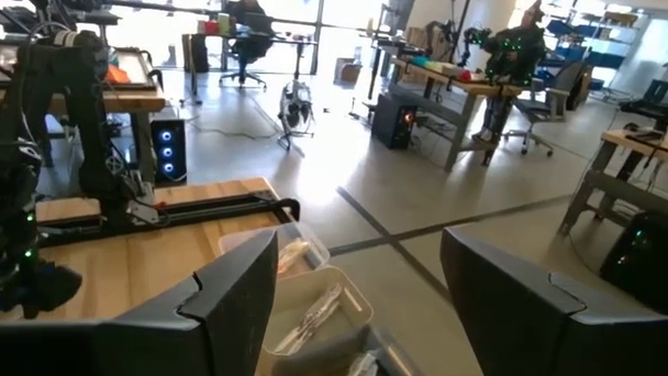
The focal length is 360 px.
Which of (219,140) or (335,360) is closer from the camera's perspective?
(335,360)

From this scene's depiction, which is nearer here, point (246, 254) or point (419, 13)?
point (246, 254)

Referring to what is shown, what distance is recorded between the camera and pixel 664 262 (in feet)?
6.757

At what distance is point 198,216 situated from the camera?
34.31 inches

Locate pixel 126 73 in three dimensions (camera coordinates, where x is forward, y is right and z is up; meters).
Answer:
(1.869, -1.096, 0.608)

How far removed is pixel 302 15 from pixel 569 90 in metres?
3.493

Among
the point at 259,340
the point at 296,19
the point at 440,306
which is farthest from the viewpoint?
the point at 296,19

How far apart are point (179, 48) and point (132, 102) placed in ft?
10.851

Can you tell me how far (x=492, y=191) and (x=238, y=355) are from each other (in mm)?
3539

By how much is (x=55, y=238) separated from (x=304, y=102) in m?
3.109

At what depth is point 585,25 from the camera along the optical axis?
508.0cm

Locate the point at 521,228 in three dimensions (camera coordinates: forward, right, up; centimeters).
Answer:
(277.5, 146.4, -31.2)

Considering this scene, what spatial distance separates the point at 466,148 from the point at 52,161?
11.600 ft

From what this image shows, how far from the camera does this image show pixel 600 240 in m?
2.758

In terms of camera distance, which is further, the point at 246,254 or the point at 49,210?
the point at 49,210

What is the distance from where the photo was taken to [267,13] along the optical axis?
4.427 metres

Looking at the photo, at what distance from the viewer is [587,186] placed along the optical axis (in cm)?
256.5

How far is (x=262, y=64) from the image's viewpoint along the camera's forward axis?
500.2cm

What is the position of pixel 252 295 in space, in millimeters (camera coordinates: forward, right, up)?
(79, -18, -24)

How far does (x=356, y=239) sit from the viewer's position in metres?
2.348

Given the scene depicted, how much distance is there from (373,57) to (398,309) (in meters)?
4.053

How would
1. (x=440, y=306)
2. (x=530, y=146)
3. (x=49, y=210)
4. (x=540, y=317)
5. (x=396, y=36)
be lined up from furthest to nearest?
(x=530, y=146) > (x=396, y=36) > (x=440, y=306) > (x=49, y=210) > (x=540, y=317)

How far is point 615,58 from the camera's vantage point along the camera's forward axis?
16.790 ft
